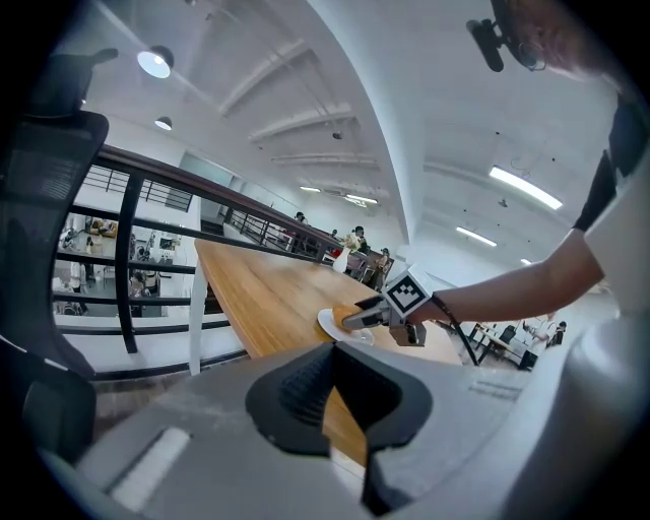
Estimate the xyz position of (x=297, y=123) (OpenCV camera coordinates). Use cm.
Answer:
(-79.8, -360.5, 311.7)

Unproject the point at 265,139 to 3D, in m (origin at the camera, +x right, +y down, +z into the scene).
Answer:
(-2.220, -4.389, 4.377)

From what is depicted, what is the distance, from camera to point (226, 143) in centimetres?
398.1

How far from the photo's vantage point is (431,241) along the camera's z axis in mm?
4653

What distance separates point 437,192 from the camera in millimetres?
3292

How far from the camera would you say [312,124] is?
302.0 cm

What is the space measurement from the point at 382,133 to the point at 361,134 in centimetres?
212.5

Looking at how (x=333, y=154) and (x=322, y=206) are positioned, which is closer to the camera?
(x=333, y=154)

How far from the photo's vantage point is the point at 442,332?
27.97 inches

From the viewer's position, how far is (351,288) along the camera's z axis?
0.846 meters

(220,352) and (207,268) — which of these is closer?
(207,268)

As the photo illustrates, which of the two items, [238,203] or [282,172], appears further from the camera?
[282,172]

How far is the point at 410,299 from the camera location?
0.251 meters

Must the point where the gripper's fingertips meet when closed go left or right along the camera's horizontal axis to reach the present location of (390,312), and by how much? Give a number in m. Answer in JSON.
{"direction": "right", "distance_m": 0.114}

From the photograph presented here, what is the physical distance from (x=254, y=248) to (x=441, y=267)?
5513mm

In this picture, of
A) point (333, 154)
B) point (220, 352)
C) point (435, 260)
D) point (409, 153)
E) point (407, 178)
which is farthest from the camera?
point (435, 260)

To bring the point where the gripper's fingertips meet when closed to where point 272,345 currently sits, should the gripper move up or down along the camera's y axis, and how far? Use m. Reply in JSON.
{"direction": "down", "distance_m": 0.078}

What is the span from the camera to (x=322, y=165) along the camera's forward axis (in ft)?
15.200

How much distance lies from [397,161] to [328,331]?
7.198ft

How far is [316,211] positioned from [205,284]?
638.2cm

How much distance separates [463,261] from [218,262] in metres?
6.043

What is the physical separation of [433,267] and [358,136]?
4.448 m

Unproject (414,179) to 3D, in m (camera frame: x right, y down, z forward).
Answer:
(1.717, -1.653, 2.580)

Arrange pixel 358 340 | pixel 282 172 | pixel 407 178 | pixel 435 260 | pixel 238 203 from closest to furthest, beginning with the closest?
1. pixel 358 340
2. pixel 238 203
3. pixel 407 178
4. pixel 435 260
5. pixel 282 172

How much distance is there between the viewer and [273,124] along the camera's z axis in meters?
3.515

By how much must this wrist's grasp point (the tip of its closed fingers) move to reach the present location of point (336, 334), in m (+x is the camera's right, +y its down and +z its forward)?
(0.011, 0.104, 0.206)

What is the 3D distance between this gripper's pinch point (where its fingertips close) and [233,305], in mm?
248
